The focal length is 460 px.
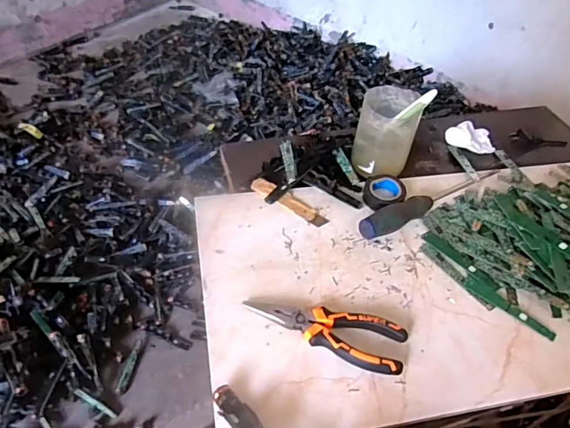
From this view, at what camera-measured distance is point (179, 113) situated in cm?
130.7

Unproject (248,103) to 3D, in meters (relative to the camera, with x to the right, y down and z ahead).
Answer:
(-0.110, -0.330, 1.360)

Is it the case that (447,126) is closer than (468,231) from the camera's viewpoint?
No

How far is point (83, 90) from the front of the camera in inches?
52.79

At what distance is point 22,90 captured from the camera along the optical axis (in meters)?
1.309

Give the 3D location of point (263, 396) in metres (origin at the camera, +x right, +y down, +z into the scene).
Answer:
(-0.019, 0.158, 0.396)

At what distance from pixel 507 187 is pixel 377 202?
18.2 cm

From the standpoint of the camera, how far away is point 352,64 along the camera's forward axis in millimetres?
1409

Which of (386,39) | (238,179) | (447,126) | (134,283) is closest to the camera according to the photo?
(238,179)

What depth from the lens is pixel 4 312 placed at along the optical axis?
77.7 cm

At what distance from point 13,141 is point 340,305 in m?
1.024

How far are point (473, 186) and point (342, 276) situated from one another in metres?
0.233

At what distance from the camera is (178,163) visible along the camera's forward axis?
1172 mm

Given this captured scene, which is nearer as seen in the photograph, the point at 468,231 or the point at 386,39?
the point at 468,231

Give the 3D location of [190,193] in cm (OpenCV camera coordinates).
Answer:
(-23.1, -5.1, 111.6)

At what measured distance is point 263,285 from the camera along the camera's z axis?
47.3 centimetres

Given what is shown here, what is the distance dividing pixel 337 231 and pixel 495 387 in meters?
0.223

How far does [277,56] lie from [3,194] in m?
0.880

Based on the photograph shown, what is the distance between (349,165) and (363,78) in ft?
2.859

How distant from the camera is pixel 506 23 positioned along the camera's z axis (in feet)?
3.841

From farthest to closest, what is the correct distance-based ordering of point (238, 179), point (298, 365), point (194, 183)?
point (194, 183) > point (238, 179) > point (298, 365)

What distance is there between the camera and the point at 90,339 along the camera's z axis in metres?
0.819
